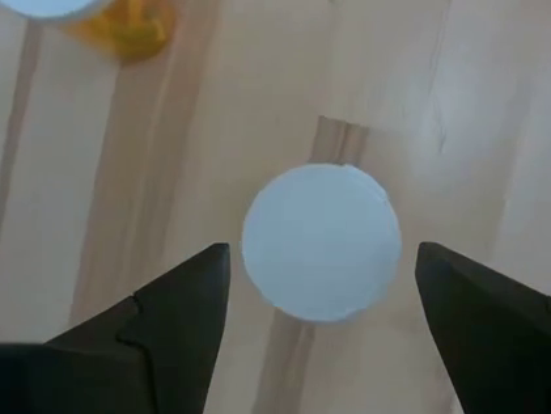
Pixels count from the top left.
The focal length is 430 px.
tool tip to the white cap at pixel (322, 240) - 1 cm
